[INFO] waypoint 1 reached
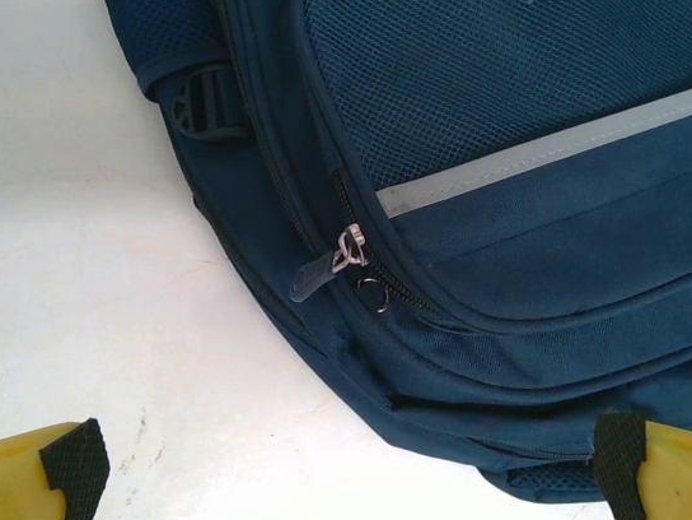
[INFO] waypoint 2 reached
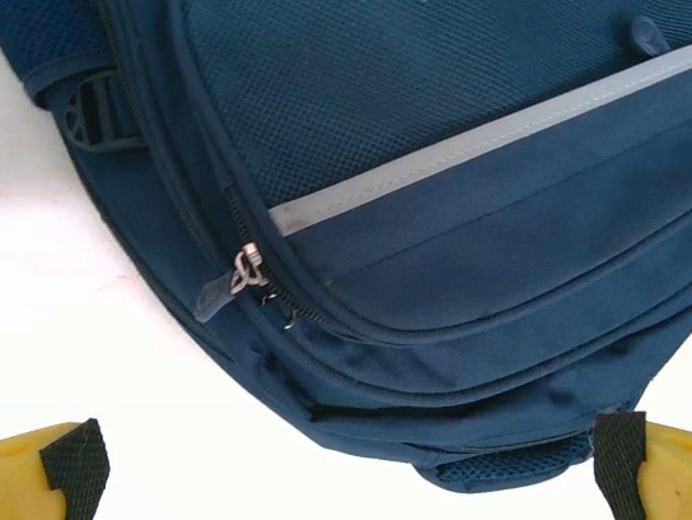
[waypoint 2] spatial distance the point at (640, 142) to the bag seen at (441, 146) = 9.0 cm
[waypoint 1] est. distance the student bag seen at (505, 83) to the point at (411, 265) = 7.5 cm
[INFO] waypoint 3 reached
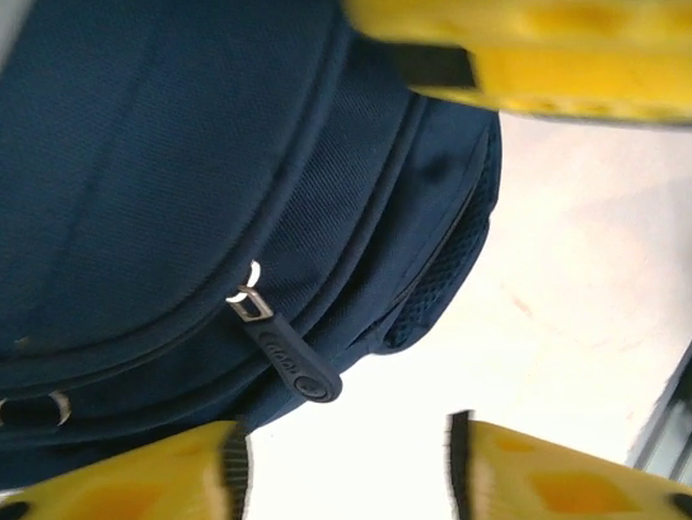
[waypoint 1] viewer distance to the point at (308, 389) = 25.2 cm
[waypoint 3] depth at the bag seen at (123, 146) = 9.3 cm
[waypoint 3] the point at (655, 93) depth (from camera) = 9.1 cm
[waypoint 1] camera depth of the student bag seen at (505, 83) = 17.3 cm
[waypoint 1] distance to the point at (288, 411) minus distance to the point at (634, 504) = 16.6 cm
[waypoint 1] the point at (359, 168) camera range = 15.3 cm
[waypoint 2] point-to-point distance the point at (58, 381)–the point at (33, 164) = 9.9 cm
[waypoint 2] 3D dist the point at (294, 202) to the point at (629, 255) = 13.0 cm
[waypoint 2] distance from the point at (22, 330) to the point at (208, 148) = 14.1 cm
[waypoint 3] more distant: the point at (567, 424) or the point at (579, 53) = The point at (567, 424)
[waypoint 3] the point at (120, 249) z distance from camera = 9.6 cm
